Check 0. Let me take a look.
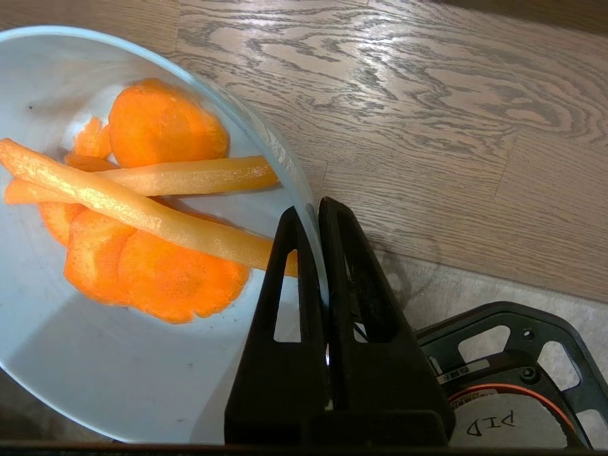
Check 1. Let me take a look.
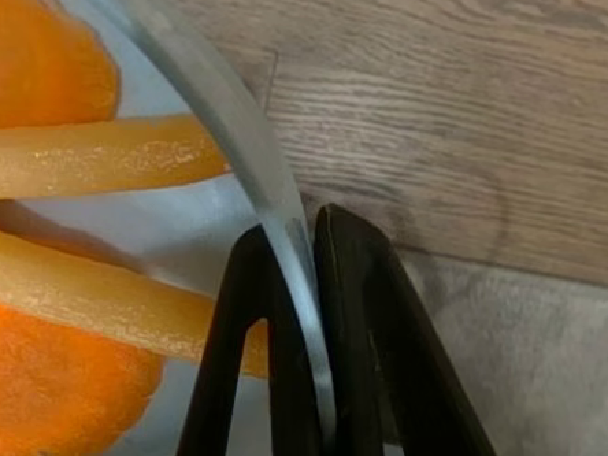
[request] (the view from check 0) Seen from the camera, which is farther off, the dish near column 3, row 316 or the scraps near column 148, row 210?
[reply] The dish.
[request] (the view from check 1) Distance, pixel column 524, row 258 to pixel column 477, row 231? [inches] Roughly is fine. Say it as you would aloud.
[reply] Two inches.
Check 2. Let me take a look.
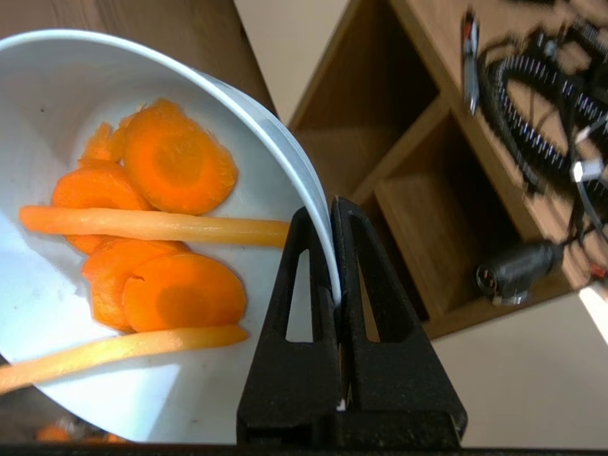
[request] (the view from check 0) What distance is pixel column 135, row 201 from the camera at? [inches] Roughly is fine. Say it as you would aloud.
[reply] Five inches.
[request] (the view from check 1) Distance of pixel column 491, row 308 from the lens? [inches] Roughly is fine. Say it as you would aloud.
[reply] Thirty-three inches.
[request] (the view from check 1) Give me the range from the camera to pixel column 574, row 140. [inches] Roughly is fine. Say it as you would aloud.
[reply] Thirty inches.
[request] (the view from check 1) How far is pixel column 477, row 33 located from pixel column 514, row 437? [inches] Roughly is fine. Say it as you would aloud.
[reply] Sixteen inches.
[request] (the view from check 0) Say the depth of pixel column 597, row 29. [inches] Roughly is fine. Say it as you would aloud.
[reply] Twenty-seven inches.
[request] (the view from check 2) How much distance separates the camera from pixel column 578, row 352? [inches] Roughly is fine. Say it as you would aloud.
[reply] Twelve inches.
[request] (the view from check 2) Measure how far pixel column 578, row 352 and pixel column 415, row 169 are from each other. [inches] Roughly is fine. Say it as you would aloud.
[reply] Ten inches.
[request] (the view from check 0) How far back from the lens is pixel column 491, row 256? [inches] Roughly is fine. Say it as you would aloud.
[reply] Thirty-two inches.
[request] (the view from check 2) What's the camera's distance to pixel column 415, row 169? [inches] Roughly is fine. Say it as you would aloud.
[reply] Nineteen inches.
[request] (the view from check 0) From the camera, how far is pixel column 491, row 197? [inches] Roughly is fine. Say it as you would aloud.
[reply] Thirty inches.
